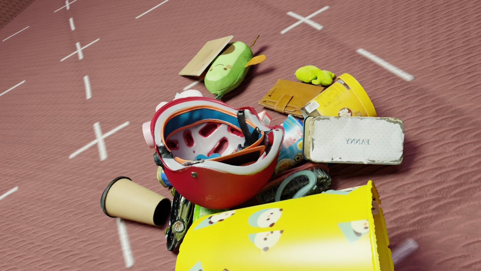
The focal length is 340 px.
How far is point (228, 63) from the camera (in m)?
0.916
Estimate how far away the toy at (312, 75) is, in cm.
85.3
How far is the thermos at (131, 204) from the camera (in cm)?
74.0
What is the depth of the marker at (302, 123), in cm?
73.1
